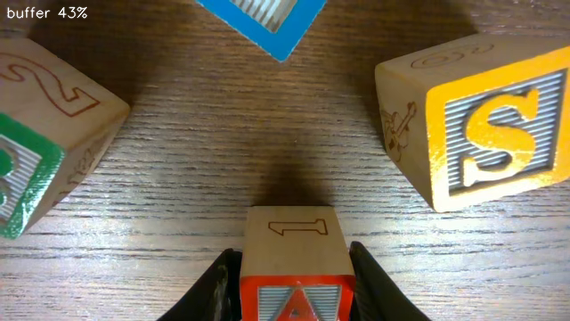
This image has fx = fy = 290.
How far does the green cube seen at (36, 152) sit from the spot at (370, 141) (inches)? 3.3 inches
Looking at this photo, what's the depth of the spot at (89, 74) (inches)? 3.1 inches
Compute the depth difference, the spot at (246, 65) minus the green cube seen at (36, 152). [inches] 0.9 inches
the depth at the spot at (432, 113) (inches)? 2.2 inches
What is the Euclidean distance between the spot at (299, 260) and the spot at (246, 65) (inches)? 2.1 inches
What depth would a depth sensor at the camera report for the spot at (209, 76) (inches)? 3.1 inches
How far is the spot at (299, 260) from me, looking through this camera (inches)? 3.0 inches
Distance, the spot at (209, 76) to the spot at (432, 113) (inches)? 2.2 inches
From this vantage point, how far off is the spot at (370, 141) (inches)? 3.6 inches
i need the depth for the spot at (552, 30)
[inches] 3.1 inches
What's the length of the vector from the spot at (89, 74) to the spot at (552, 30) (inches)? 5.0 inches
